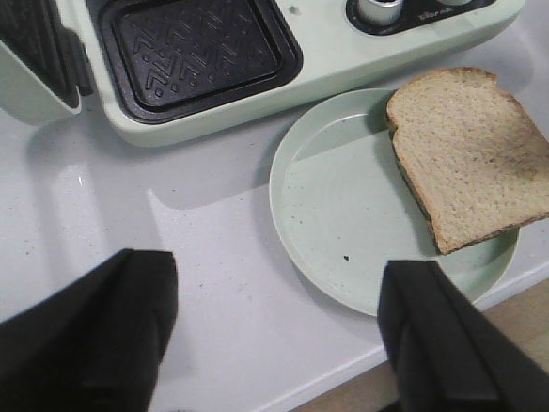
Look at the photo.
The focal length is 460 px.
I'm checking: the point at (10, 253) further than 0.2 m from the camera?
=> Yes.
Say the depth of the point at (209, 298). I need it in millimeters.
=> About 334 mm from the camera.
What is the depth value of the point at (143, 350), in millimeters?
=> Around 89 mm.
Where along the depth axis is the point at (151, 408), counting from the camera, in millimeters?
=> Estimated at 307 mm.
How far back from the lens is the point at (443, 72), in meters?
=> I'd say 0.376 m.
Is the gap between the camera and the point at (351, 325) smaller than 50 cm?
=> Yes.
